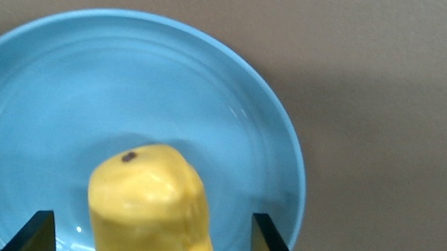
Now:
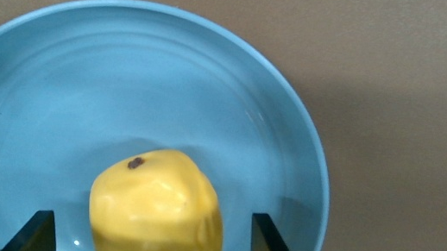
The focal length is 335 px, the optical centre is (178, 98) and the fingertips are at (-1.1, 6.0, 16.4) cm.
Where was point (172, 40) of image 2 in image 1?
[162, 45]
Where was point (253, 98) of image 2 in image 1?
[237, 98]
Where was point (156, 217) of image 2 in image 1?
[146, 205]
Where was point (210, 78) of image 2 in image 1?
[199, 78]
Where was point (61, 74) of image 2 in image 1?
[61, 75]
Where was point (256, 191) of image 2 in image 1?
[241, 180]
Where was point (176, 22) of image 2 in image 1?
[165, 29]
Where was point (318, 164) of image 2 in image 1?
[296, 156]
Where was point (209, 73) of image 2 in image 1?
[197, 74]
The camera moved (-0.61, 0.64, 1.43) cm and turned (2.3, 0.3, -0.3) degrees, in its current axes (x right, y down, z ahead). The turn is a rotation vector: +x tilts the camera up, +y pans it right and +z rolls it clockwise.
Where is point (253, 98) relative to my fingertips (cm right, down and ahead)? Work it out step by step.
Match in image 1: (237, 98)
Lens distortion: small
With the camera's turn undone = (237, 98) rotated by (-2.3, -0.3, 0.3) degrees = (235, 112)
Parallax in x = 235 − 253 = -18 px
Pixels from centre = 235 − 178 = 57 px
Depth = (focal length × move right − pixels from centre × move ahead) ÷ parallax = (335 × (-0.61) − 57 × 1.43) ÷ (-18) = (-204.35 − 81.51) ÷ (-18) = -285.86 ÷ (-18) = 15.9 cm
Right of the camera = (x − centre x) × depth ÷ focal length = (253 − 178) × 15.9 ÷ 335 = 3.6 cm
Down from the camera = (y − centre y) × depth ÷ focal length = (98 − 98) × 15.9 ÷ 335 = 0.0 cm
From the fingertips = (right, down, depth) − fingertips = (3.6, 0.0, 15.9) − (-1.1, 6.0, 16.4) = (4.7, -6.0, -0.5) cm
Is that point where the fingertips would close? no
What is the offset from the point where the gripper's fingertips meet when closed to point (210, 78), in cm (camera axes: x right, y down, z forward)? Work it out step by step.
Match in image 1: (199, 78)
Lens distortion: small
With the camera's turn undone = (199, 78) rotated by (-2.3, -0.3, 0.3) degrees = (197, 92)
Parallax in y = 92 − 78 = 14 px
Pixels from centre = 92 − 98 = -6 px
Depth = (focal length × move down − pixels from centre × move ahead) ÷ parallax = (335 × 0.64 − (-6) × 1.43) ÷ 14 = (214.4 − (-8.58)) ÷ 14 = 222.98 ÷ 14 = 15.9 cm
Right of the camera = (x − centre x) × depth ÷ focal length = (210 − 178) × 15.9 ÷ 335 = 1.5 cm
Down from the camera = (y − centre y) × depth ÷ focal length = (78 − 98) × 15.9 ÷ 335 = -0.9 cm
From the fingertips = (right, down, depth) − fingertips = (1.5, -0.9, 15.9) − (-1.1, 6.0, 16.4) = (2.6, -6.9, -0.5) cm
Is that point where the fingertips would close? no
